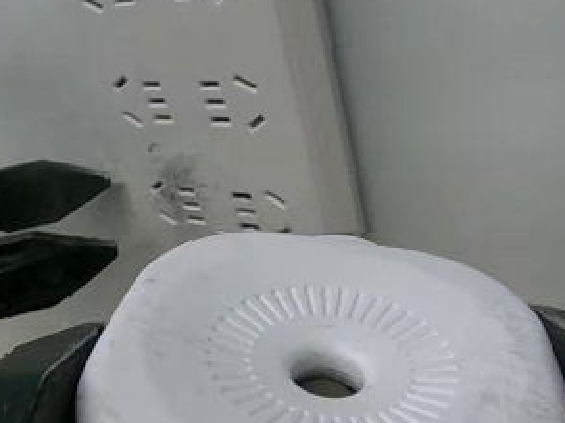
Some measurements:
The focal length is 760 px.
The distance between the camera and the surface at column 241, row 300 comes out to 100 millimeters.
The distance between the camera and the surface at column 387, row 327 comes out to 97 millimeters.
The distance between the camera and the surface at column 168, row 37 comes out to 237 millimeters.
The distance between the camera and the surface at column 398, row 264 comes out to 109 millimeters.
The distance between the camera and the surface at column 212, row 27 comes out to 228 millimeters.
The distance between the camera and the surface at column 387, row 420 comes out to 78 millimeters.
From the surface at column 398, row 264 to the surface at column 104, row 397 it is 49 millimeters.
